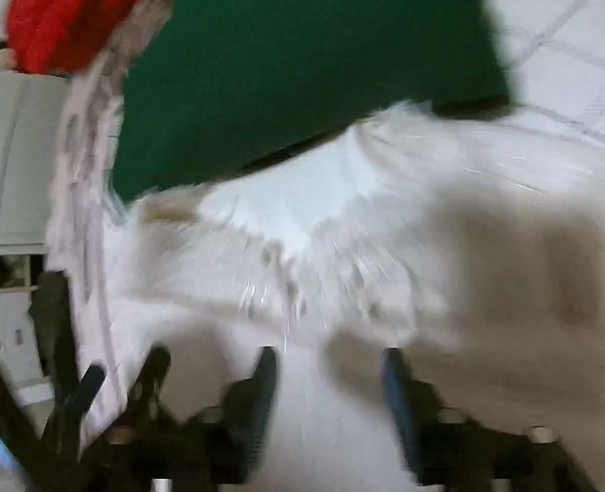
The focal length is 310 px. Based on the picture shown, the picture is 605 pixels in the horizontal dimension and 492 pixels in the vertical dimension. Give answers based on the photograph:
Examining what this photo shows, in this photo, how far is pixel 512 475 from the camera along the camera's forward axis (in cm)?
4.9

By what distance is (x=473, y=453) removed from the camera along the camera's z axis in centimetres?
5.4

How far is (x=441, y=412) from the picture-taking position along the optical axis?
0.071 metres

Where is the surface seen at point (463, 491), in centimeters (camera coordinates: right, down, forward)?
(3.3, 5.2, 4.4)

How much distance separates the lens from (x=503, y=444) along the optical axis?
56 mm

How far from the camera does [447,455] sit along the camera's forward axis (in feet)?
0.196

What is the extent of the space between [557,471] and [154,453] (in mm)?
104

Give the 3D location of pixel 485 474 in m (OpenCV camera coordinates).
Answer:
(0.041, 0.051, 0.046)

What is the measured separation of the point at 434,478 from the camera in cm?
5.9

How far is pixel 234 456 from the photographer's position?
0.063 metres

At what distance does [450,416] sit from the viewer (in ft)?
0.225

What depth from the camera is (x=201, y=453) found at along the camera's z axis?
5.9 cm

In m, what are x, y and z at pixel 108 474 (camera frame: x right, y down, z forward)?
(-0.049, 0.052, 0.048)
